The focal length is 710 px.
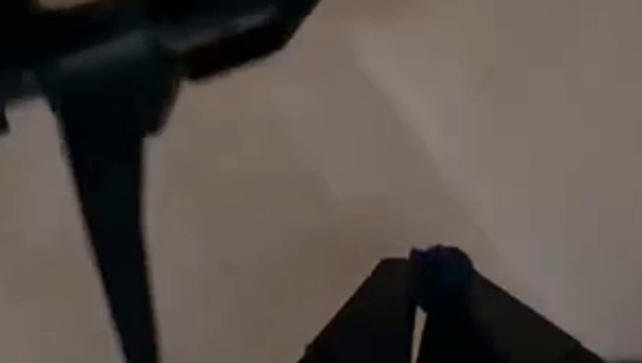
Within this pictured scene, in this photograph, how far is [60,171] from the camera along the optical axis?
326mm

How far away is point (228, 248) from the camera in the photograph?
28.9 centimetres

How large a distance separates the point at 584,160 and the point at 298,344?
0.130m

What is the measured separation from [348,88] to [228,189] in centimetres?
6.7

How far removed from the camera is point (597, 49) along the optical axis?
0.286 metres

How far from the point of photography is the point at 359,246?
27.6 centimetres

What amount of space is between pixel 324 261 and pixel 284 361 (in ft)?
0.134

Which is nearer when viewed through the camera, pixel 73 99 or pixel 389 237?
pixel 73 99

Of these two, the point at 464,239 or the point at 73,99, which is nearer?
the point at 73,99

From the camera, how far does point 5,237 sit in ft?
1.047

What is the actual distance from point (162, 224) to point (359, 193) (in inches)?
3.32

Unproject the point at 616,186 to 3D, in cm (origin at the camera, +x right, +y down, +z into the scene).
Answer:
(11.2, 0.2, 26.5)

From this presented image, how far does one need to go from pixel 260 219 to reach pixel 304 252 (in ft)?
0.078

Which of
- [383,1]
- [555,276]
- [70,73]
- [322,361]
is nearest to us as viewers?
[322,361]

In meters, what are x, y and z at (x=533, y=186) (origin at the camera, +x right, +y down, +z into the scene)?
(0.082, 0.002, 0.271)

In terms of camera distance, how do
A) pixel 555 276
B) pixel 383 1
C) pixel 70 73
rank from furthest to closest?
pixel 383 1 > pixel 555 276 > pixel 70 73

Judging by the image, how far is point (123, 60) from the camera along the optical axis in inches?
6.47

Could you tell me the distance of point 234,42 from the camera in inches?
7.15

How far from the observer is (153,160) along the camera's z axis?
1.025 ft

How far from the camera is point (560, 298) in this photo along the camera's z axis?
254 mm

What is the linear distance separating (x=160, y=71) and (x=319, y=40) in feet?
0.519

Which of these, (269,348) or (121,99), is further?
(269,348)

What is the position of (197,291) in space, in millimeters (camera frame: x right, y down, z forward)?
(-49, 44, 285)
